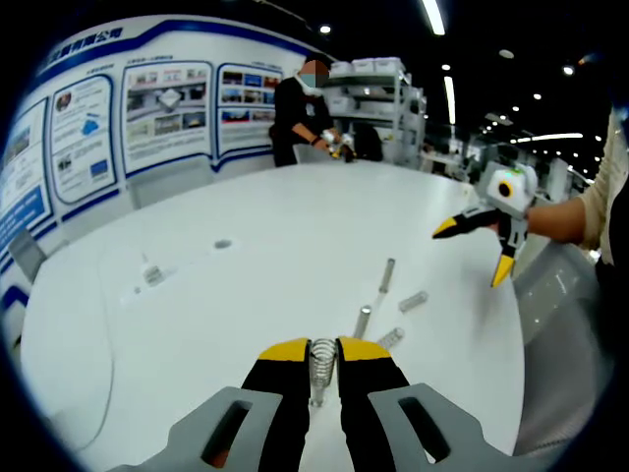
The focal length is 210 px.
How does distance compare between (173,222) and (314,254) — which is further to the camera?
(173,222)

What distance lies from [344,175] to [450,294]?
2.930 feet

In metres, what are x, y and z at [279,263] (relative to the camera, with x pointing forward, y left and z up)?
(0.368, 0.069, -0.040)

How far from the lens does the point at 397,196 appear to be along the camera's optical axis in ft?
2.55

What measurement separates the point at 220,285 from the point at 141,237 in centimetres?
36.8

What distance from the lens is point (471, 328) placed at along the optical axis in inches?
8.95

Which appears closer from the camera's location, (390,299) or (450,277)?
(390,299)

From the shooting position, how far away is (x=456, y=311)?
0.26 meters

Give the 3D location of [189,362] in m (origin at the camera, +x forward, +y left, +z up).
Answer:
(0.181, 0.152, -0.143)

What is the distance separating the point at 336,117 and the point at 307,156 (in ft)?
4.48

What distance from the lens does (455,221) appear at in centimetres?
27.6

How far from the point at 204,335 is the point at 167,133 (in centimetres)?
198.3

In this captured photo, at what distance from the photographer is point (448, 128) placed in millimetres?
4241

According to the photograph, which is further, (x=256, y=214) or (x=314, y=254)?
(x=256, y=214)

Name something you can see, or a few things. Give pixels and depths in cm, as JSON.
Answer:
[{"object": "spring", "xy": [321, 361], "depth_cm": 11.1}]

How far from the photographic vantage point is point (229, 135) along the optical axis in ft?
6.22

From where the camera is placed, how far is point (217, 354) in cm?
20.0

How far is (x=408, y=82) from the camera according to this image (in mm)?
1890
